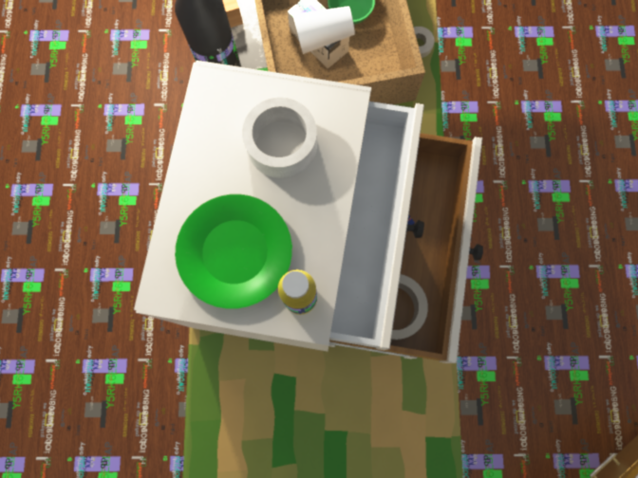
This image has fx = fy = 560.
How far does the cup at pixel 323,27 lie from the point of view of this shot (meters)? Leave out the unit.
Answer:
1.117
Roughly how far is the cup at pixel 323,27 from the point at 203,93 in the actual scene (meters)? Leave out the unit.
Answer:
0.381
camera-to-plate at pixel 233,250 minus camera-to-bottle at pixel 298,291 (meters)? Leave out the unit.
Answer:
0.148
depth of the point at 39,336 relative to the point at 203,93, how much more
Measure in meters. Leave out the unit.
Answer:
1.082
In the actual world, the plate at pixel 233,250 is how far from the bottle at pixel 298,291 (meters)? Leave out the unit.
Answer:
0.182
Is the point at 336,31 located more distant from the camera compared to the point at 496,5? Yes or no?
Answer:
No
Tell me which of the point at 292,376 and the point at 187,120 is more distant from the lens.
Answer:
point at 292,376
